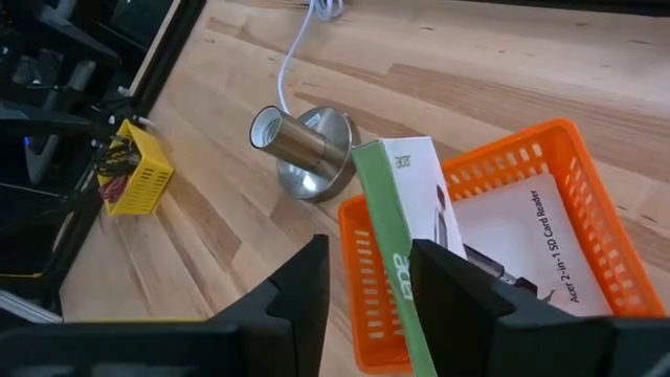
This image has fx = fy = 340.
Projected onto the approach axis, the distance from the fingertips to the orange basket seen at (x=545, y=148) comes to 9.3 centimeters.
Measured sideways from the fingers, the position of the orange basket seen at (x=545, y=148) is 10.5 centimeters right.
